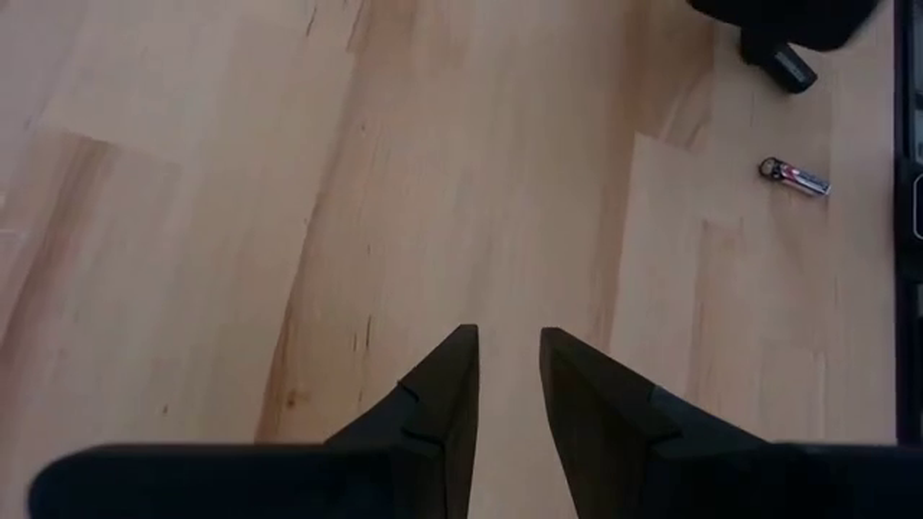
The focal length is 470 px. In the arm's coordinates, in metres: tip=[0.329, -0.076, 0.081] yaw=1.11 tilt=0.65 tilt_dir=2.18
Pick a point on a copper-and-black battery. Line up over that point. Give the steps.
Copper-and-black battery: pixel (776, 170)
Spot straight below the gripper: (420, 353)
Offset right in the image ≈ 0.199 m
Offset up in the image ≈ 0.101 m
Image right, in the arm's axes = (cos(yaw), sin(yaw)) = (cos(1.11), sin(1.11)) = (0.445, 0.896)
Image up, in the arm's axes = (-sin(yaw), cos(yaw)) = (-0.896, 0.445)
Move = offset right · image right + offset up · image up = 0.199 · (0.445, 0.896) + 0.101 · (-0.896, 0.445) = (-0.002, 0.223) m
Target = tip + move = (0.329, -0.076) + (-0.002, 0.223) = (0.327, 0.147) m
Distance to move = √((-0.002)² + 0.223²) = 0.223 m
Lined up before moving (within 0.02 m)? 0.223 ≥ 0.02, so no
